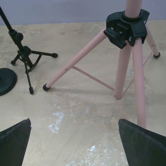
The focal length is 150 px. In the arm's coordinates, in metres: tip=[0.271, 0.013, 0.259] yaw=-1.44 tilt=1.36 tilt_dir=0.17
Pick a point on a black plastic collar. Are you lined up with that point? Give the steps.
Black plastic collar: pixel (126, 26)
Going straight down, the gripper lands at: (92, 163)
Gap right in the image ≈ 0.072 m
Gap up in the image ≈ 0.123 m
Image right, in the arm's axes = (cos(yaw), sin(yaw)) = (cos(-1.44), sin(-1.44)) = (0.130, -0.991)
Image up, in the arm's axes = (-sin(yaw), cos(yaw)) = (0.991, 0.130)
Move = gap right × image right + gap up × image up = 0.072 × (0.130, -0.991) + 0.123 × (0.991, 0.130) = (0.131, -0.055) m
Goal = tip + move = (0.271, 0.013) + (0.131, -0.055) = (0.402, -0.042) m
Length of the move = √(0.131² + (-0.055)²) = 0.142 m
Lined up (within 0.02 m)? 0.142 ≥ 0.02, so no
